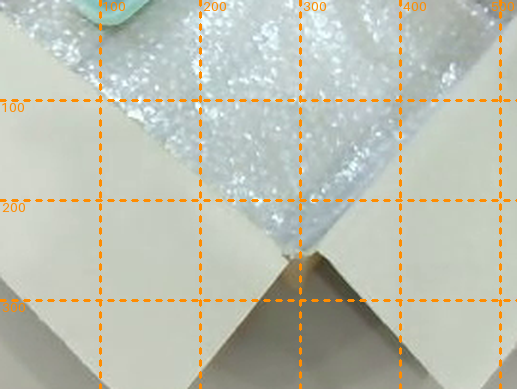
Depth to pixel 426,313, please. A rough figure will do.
35 cm
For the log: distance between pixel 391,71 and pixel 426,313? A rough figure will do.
18 cm
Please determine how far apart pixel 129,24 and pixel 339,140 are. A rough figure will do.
17 cm
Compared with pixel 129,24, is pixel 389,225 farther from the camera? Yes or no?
no
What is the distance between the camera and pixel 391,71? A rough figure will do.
47 cm
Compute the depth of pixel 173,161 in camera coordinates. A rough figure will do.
35 cm
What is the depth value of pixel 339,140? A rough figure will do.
45 cm
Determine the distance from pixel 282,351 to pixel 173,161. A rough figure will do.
14 cm
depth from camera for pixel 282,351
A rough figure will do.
42 cm
